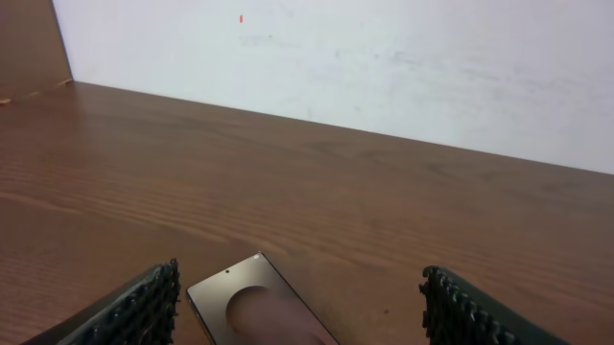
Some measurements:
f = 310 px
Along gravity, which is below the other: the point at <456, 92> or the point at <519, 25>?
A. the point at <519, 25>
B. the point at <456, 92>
B

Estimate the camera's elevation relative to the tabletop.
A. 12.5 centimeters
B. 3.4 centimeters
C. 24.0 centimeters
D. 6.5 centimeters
C

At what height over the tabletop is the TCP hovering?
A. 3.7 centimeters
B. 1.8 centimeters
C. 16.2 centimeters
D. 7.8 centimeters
C

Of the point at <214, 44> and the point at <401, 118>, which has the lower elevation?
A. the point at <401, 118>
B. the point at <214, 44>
A

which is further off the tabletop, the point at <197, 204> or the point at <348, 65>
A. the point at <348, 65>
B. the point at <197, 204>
A

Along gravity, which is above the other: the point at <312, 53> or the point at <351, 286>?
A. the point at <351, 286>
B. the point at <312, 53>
B

